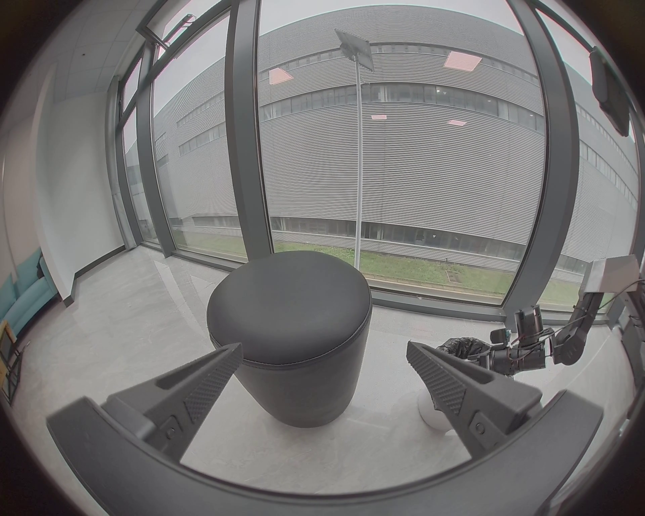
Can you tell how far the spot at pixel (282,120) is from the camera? 701 millimetres
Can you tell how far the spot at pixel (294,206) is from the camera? 893 millimetres
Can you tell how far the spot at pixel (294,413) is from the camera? 289 millimetres
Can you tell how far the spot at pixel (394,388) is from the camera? 498 millimetres
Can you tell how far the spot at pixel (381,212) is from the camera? 748 millimetres
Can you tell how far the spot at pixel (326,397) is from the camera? 273 millimetres
